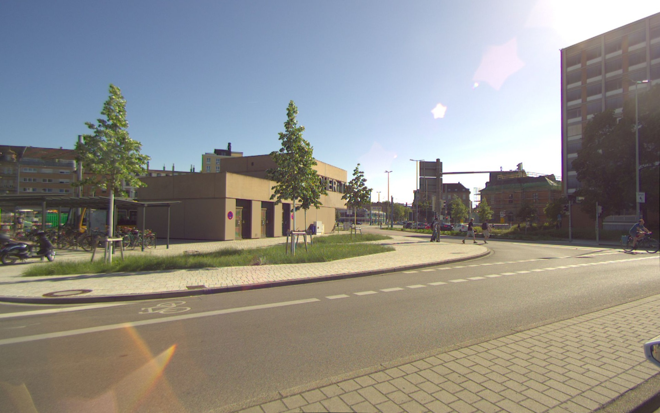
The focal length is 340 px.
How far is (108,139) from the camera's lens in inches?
424

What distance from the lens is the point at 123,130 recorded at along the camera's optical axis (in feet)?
36.5

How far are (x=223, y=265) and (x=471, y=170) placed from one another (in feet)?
72.8

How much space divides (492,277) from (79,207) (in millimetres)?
26656

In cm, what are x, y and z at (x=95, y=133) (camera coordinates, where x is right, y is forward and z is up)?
(-778, 1110, 239)

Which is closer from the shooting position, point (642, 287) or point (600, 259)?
point (642, 287)

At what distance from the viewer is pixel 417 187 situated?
2647 centimetres

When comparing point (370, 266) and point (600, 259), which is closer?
point (370, 266)

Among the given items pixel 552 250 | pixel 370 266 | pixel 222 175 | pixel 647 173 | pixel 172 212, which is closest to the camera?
pixel 370 266

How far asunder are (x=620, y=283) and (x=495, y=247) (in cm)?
1058

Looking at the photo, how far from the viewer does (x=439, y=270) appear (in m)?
9.75

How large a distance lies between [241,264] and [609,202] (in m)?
52.8

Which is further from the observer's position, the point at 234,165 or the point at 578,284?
the point at 234,165

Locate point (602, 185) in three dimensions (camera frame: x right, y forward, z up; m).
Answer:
(36.64, 45.94, 3.07)

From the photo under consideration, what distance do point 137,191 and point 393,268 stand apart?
950 inches

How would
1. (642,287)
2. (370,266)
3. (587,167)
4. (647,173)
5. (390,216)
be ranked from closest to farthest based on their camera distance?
1. (642,287)
2. (370,266)
3. (647,173)
4. (587,167)
5. (390,216)

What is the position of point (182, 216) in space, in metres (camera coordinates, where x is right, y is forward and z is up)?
(-10.97, 24.70, -0.56)

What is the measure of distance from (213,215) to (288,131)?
12085mm

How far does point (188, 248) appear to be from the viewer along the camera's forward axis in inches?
704

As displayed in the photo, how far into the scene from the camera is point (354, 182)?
26987 millimetres

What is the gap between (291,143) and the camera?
1348 centimetres

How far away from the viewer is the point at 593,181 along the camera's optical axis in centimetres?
4125

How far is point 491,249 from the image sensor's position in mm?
16950
